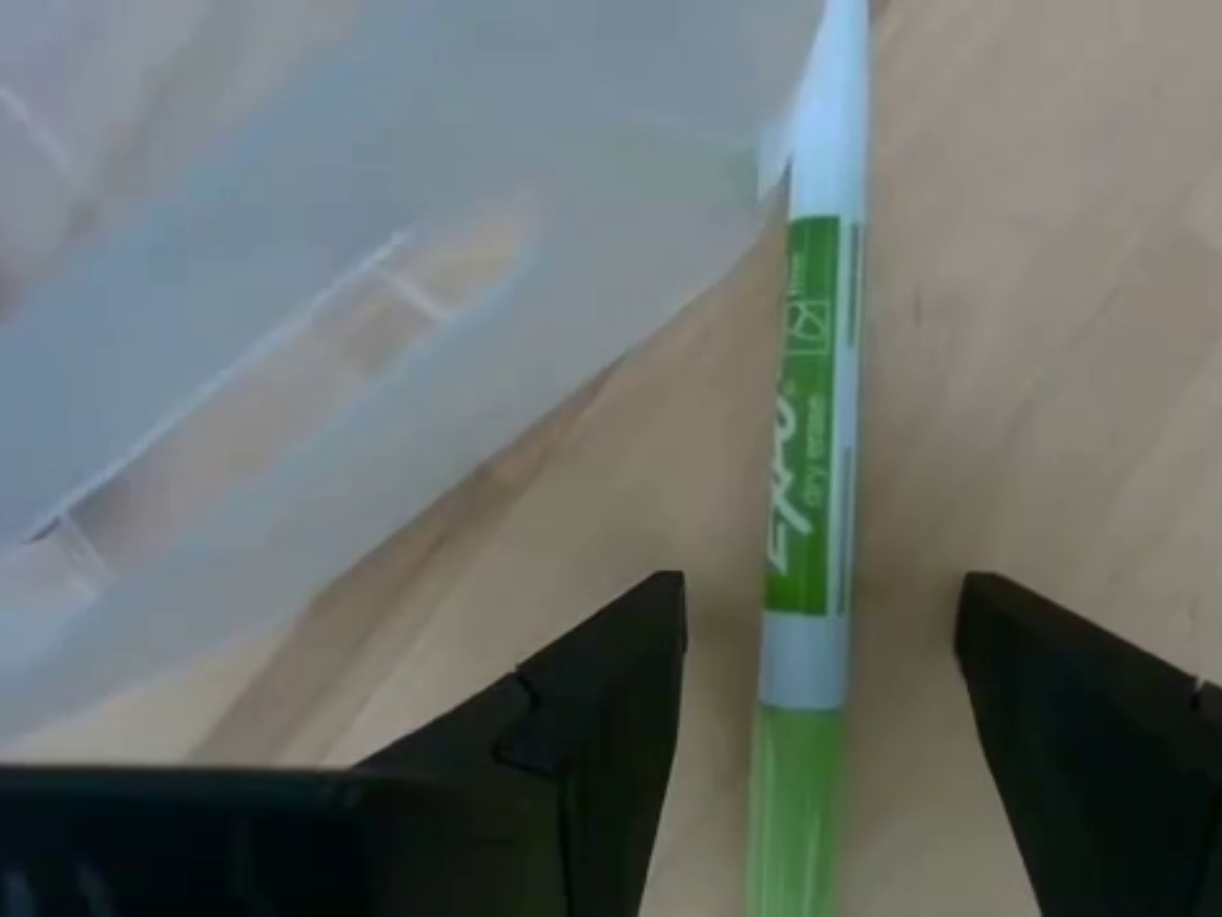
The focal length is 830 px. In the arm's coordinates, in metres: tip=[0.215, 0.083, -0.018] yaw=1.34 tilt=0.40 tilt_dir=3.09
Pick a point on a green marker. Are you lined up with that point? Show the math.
Green marker: pixel (808, 513)
Spot straight below the gripper: (801, 610)
Offset right in the picture ≈ 0.001 m
Offset up in the picture ≈ 0.013 m
Picture right, in the arm's axes = (cos(yaw), sin(yaw)) = (cos(1.34), sin(1.34)) = (0.229, 0.973)
Picture up, in the arm's axes = (-sin(yaw), cos(yaw)) = (-0.973, 0.229)
Move = offset right × picture right + offset up × picture up = 0.001 × (0.229, 0.973) + 0.013 × (-0.973, 0.229) = (-0.012, 0.004) m
Goal = tip + move = (0.215, 0.083) + (-0.012, 0.004) = (0.203, 0.087) m
Distance to move = √((-0.012)² + 0.004²) = 0.013 m
Lined up (within 0.02 m)? 0.013 < 0.02, so yes
